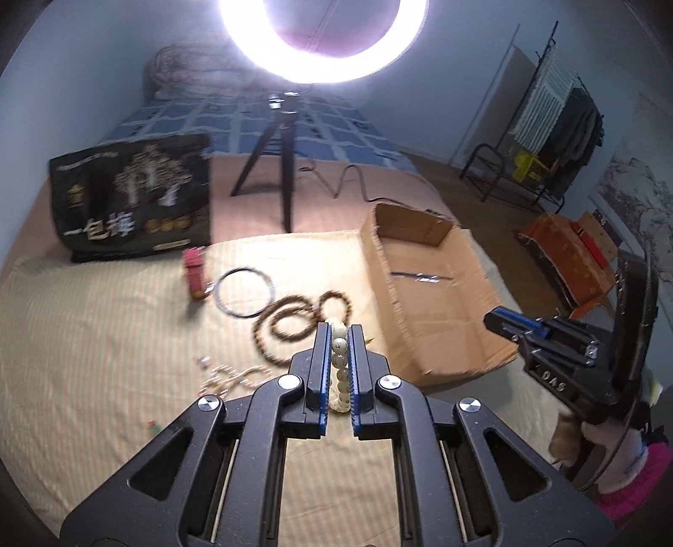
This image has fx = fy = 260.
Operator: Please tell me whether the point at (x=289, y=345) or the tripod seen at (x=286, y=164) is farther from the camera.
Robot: the tripod seen at (x=286, y=164)
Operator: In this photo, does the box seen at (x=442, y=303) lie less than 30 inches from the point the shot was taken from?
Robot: yes
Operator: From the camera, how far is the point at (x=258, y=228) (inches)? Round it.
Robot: 15 inches
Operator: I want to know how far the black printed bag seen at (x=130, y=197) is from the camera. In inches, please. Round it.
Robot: 9 inches
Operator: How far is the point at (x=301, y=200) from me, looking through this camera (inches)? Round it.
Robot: 17 inches
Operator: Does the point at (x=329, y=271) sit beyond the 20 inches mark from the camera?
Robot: no
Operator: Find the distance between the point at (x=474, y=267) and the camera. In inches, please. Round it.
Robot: 14 inches
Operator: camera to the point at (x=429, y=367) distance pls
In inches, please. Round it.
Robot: 11 inches
